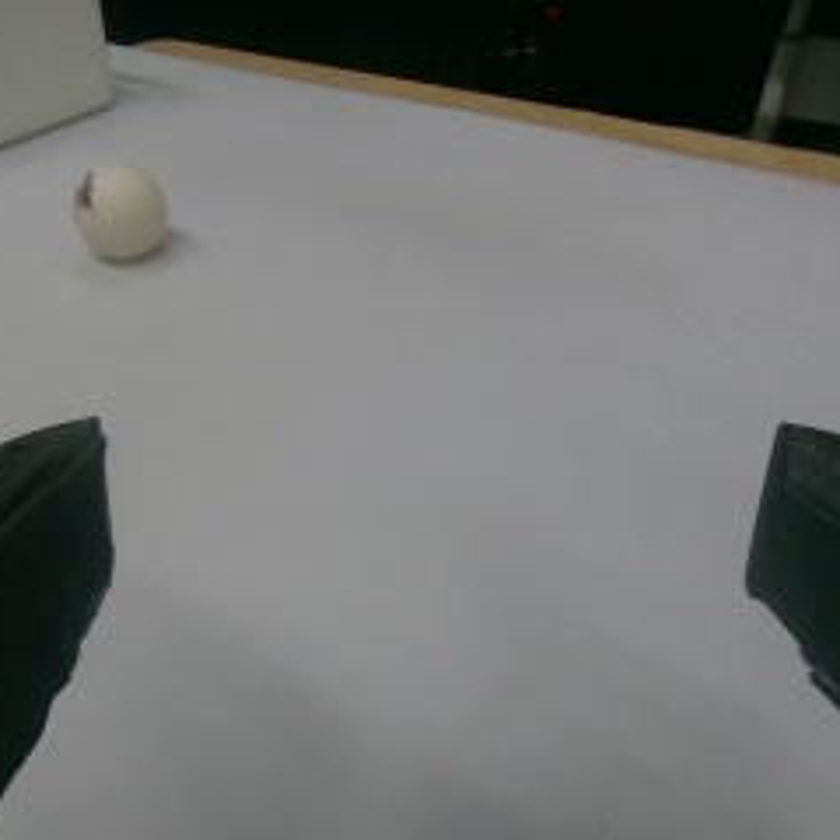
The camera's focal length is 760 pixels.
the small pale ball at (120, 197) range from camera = 12.4in
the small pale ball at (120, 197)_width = 1.5in
